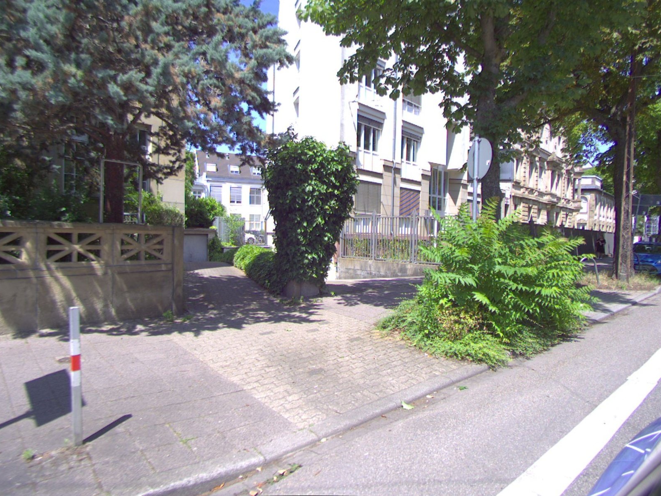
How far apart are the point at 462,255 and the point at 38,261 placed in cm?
565

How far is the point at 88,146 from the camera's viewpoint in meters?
6.79

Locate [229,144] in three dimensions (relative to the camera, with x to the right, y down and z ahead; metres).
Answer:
(-1.44, -1.42, 5.76)

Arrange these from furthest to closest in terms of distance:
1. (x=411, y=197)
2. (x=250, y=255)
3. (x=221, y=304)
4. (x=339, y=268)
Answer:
(x=411, y=197)
(x=339, y=268)
(x=250, y=255)
(x=221, y=304)

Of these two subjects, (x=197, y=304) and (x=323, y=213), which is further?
(x=323, y=213)

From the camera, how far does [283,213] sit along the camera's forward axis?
8290 millimetres

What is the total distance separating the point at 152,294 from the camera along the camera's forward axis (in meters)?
6.26

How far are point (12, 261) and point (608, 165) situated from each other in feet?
95.0

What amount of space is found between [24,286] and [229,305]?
3.18m

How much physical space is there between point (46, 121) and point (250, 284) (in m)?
5.66

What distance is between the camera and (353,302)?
27.1 feet

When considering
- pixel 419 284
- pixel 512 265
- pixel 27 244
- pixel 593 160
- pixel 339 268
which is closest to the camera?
pixel 27 244

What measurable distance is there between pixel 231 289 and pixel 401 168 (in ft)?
49.8

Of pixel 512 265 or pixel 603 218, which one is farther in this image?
pixel 603 218

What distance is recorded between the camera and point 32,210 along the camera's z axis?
542 cm

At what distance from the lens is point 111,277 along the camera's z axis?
5.79 meters

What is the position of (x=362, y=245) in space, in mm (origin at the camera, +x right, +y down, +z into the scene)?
(1363, -100, 18026)

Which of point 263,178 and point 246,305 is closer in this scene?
point 246,305

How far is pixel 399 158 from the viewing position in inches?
856

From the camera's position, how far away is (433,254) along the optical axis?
5.86 metres

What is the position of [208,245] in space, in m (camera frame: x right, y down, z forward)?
(-8.93, -0.18, 29.57)

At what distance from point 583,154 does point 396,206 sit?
9966mm

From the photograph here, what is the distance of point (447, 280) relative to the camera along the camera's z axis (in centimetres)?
585
